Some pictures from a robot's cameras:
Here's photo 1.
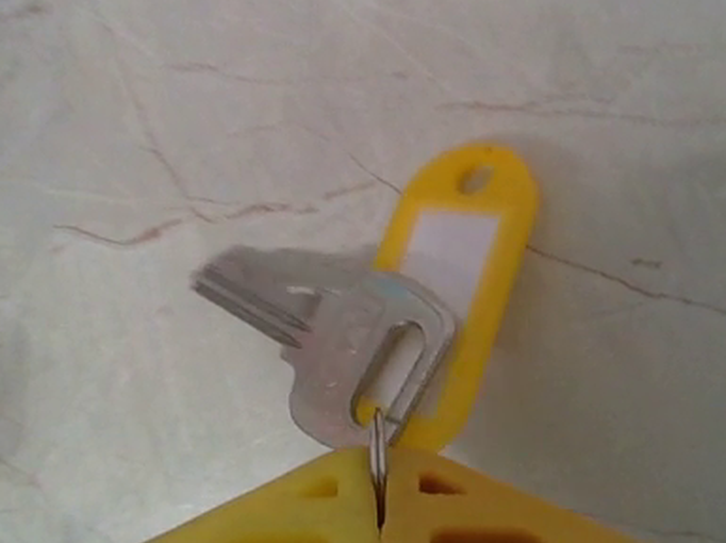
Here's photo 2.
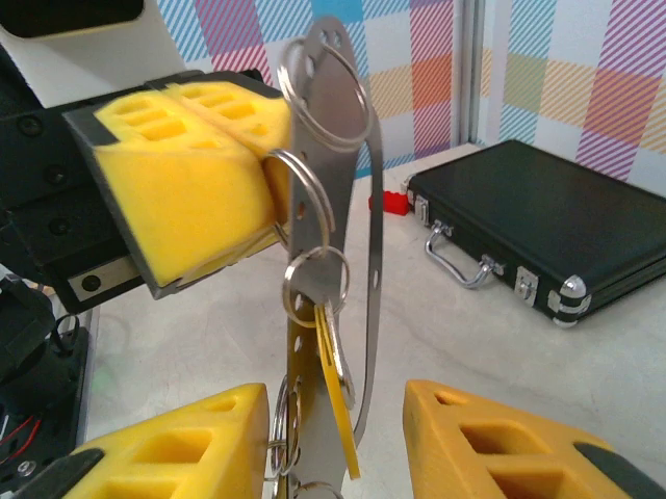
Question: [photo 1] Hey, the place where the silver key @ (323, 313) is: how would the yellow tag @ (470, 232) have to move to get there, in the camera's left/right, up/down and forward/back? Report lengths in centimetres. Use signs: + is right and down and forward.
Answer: -2.1, +1.2, +0.5

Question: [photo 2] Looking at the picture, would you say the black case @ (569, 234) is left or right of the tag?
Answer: right

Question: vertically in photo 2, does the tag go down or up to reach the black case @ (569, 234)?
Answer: up

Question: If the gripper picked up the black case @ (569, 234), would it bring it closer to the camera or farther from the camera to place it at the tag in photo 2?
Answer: closer

